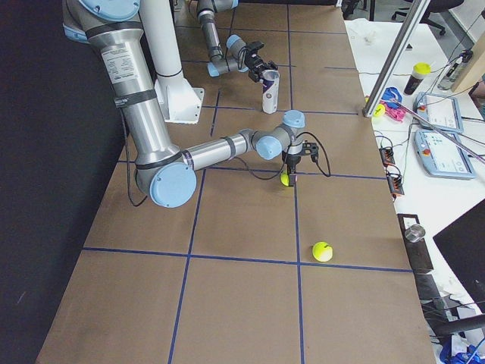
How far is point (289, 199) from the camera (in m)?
1.16
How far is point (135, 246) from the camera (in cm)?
104.4
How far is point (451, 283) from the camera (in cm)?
105.6
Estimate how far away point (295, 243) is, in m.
1.05
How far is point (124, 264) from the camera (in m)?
1.01
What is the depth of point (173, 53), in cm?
119.4
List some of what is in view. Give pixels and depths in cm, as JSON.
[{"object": "white tennis ball can", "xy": [270, 76], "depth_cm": 133.2}, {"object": "pink and blue toy pile", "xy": [394, 107], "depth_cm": 161.0}, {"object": "orange black connector board", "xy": [394, 177], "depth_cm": 130.4}, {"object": "dark bottle yellow lid", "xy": [420, 69], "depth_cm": 156.1}, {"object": "silver metal knob", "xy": [414, 233], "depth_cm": 108.0}, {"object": "aluminium frame post", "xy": [414, 20], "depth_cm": 103.2}]
